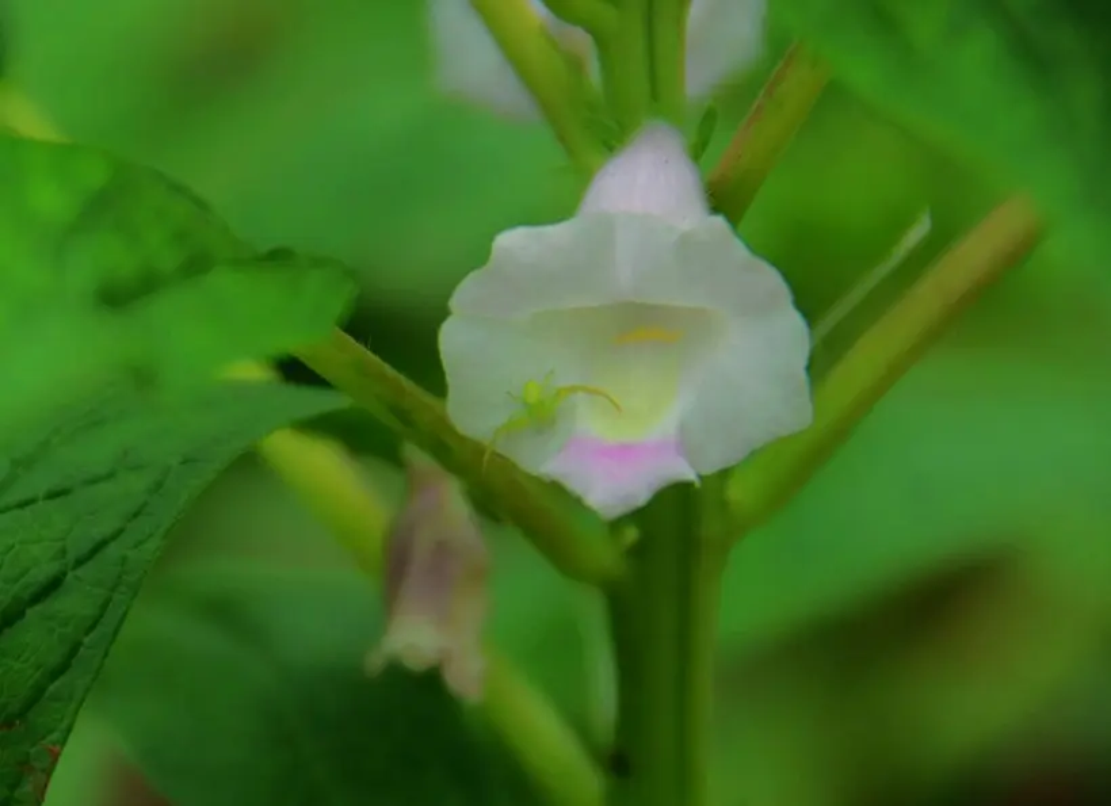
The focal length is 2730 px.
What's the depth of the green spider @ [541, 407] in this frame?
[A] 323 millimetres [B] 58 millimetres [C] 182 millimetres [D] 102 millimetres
C
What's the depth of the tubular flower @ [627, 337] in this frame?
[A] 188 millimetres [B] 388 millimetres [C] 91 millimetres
A
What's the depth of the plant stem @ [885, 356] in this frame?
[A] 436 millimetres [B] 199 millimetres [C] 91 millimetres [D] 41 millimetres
B
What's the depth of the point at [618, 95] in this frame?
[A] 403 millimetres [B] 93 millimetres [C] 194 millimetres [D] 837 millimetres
C
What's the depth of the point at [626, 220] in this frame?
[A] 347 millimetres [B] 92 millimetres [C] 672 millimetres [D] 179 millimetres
D
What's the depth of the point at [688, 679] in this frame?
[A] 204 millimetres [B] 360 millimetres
A
